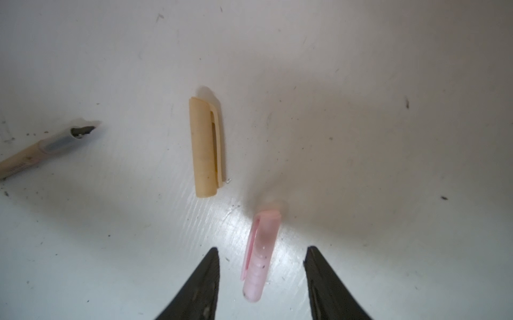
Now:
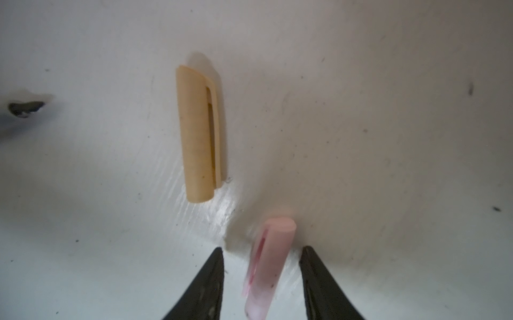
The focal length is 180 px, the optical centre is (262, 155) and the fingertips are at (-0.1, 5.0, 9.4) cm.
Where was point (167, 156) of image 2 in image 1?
[181, 163]
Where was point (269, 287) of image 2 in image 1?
[261, 268]
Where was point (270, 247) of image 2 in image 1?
[261, 235]
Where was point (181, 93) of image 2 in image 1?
[192, 116]
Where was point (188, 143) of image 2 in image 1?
[197, 152]
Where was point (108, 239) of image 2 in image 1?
[133, 233]
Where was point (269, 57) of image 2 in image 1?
[256, 87]
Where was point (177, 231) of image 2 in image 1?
[188, 224]
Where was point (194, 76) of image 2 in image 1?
[202, 104]
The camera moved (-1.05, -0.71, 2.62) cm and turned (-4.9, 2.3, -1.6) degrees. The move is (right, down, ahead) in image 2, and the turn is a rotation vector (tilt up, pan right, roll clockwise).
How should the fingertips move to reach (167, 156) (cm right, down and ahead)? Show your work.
Match in image 1: (181, 163)
Lens distortion: small
Corrected for the turn = (181, 163) rotated by (4.9, -2.3, 1.6) degrees = (172, 145)
Shift in y = 145 − 156 = -11 px
Pixels from centre = 145 − 155 = -10 px
Depth = (focal length × move down − pixels from centre × move ahead) / shift = (180 × (-0.71) − (-10) × 2.62) / (-11) = (-127.8 − (-26.2)) / (-11) = -101.6 / (-11) = 9.2 cm
Right of the camera = (x − centre x) × depth / focal length = (167 − 262) × 9.2 / 180 = -4.9 cm
Down from the camera = (y − centre y) × depth / focal length = (156 − 155) × 9.2 / 180 = 0.1 cm
From the fingertips = (right, down, depth) − fingertips = (-4.9, 0.1, 9.2) − (-0.1, 5.0, 9.4) = (-4.8, -4.9, -0.2) cm
If I closed now, would that point be between the fingertips? no
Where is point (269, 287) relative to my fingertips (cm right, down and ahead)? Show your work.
Match in image 1: (261, 268)
Lens distortion: small
Corrected for the turn = (261, 268) rotated by (4.9, -2.3, 1.6) degrees = (251, 248)
Shift in y = 248 − 287 = -39 px
Pixels from centre = 248 − 155 = 93 px
Depth = (focal length × move down − pixels from centre × move ahead) / shift = (180 × (-0.71) − 93 × 2.62) / (-39) = (-127.8 − 243.66) / (-39) = -371.46 / (-39) = 9.5 cm
Right of the camera ≈ 0.3 cm
Down from the camera ≈ 6.6 cm
From the fingertips = (right, down, depth) − fingertips = (0.3, 6.6, 9.5) − (-0.1, 5.0, 9.4) = (0.4, 1.6, 0.1) cm
If I closed now, would that point be between the fingertips? maybe
